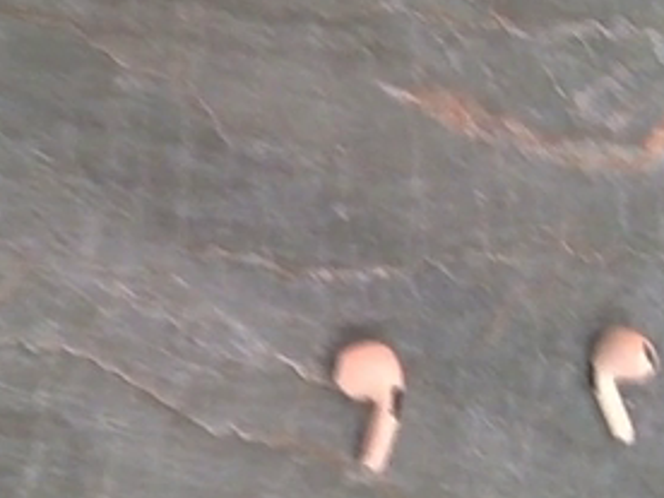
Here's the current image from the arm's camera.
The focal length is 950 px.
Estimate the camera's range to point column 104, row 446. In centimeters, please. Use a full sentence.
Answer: The camera is separated from point column 104, row 446 by 21.7 cm.
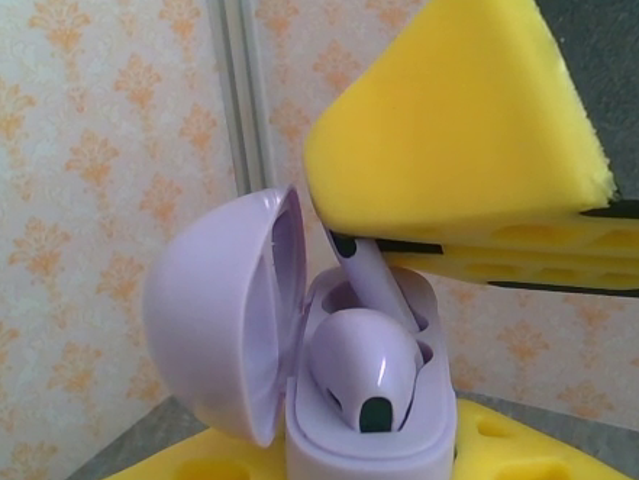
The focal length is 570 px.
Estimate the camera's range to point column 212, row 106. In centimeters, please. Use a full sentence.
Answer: The camera is separated from point column 212, row 106 by 67.5 cm.
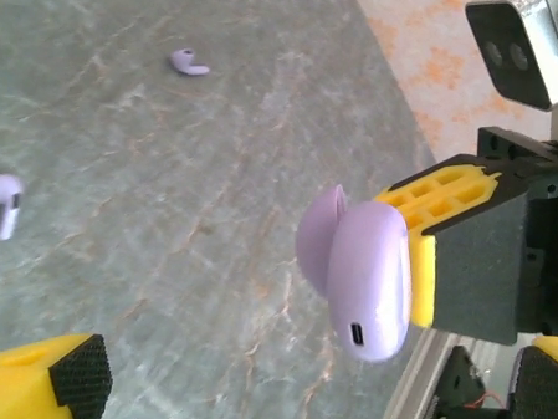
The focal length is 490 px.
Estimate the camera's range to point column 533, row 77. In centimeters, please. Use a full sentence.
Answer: The camera is separated from point column 533, row 77 by 15.6 cm.
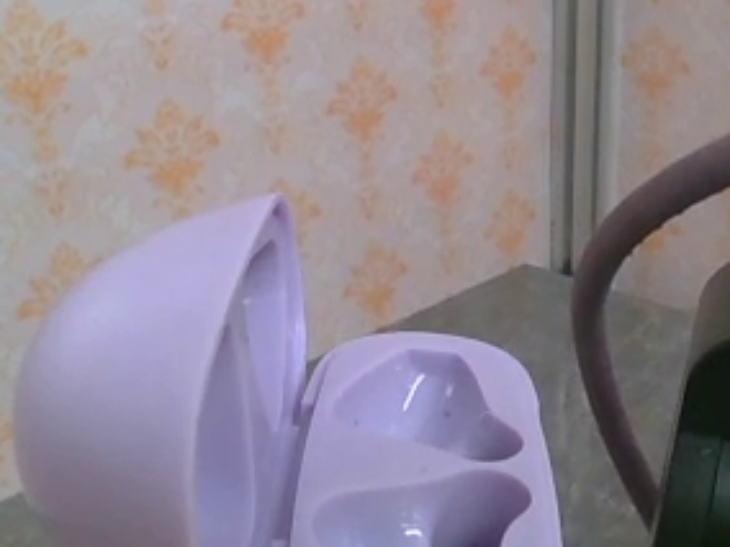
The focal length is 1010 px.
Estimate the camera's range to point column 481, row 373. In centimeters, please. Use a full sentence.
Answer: The camera is separated from point column 481, row 373 by 8.9 cm.
